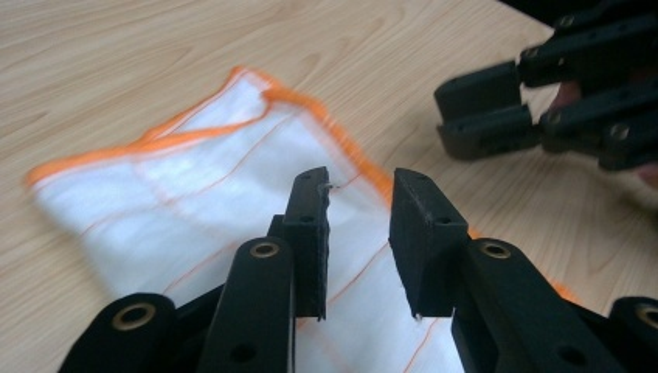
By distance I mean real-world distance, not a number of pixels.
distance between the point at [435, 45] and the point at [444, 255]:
258 millimeters
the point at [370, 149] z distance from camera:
210 millimeters
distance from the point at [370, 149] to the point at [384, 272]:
84 millimeters
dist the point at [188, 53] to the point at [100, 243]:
149 millimeters
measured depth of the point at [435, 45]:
286 millimeters
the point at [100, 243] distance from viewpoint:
147 millimeters
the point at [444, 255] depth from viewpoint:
75 millimeters
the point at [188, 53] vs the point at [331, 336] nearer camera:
the point at [331, 336]
